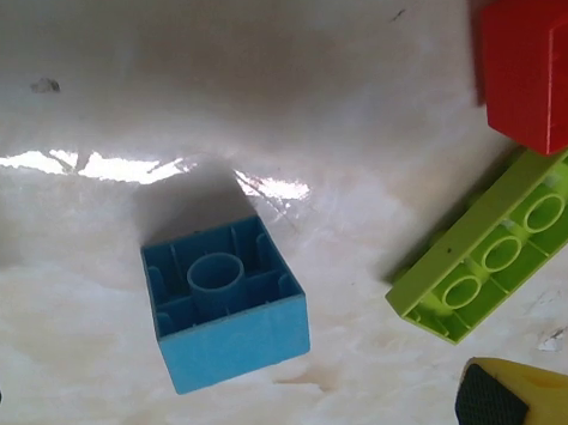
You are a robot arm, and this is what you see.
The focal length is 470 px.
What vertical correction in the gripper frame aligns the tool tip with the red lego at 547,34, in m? 0.062 up
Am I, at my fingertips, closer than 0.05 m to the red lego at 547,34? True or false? False.
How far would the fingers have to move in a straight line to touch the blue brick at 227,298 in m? 0.016
